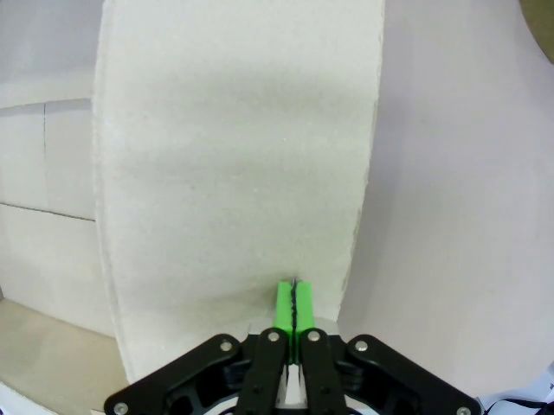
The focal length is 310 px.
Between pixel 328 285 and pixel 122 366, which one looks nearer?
pixel 328 285

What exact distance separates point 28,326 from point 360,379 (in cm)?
33.3

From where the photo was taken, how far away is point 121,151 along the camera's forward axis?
10.4 cm

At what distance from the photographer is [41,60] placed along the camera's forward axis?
0.179 meters

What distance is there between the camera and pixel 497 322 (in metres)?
0.242

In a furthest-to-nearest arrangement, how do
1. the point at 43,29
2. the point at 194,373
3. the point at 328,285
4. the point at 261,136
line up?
1. the point at 43,29
2. the point at 328,285
3. the point at 261,136
4. the point at 194,373

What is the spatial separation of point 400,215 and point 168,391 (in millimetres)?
190

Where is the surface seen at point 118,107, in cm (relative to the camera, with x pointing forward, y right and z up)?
(9.8, -5.8, 3.9)

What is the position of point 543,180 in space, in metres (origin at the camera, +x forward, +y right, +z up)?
(0.197, 0.233, 0.030)

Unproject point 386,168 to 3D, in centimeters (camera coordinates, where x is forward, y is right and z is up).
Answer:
(20.3, 7.5, 3.2)

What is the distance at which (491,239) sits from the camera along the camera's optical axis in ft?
0.707

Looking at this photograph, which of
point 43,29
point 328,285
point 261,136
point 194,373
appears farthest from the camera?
point 43,29

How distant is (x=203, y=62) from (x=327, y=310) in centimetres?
11.6

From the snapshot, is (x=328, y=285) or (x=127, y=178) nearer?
(x=127, y=178)

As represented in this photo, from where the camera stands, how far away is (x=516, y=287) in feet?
0.751

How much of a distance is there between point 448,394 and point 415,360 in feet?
0.739

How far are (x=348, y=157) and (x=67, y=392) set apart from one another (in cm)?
27.5

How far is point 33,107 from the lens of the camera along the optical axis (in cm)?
19.2

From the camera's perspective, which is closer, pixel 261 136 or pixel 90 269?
pixel 261 136

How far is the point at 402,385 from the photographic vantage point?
7.6cm

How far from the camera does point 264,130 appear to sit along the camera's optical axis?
0.346ft

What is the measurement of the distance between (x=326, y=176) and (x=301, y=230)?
0.077ft

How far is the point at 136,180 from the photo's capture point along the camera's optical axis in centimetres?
10.8
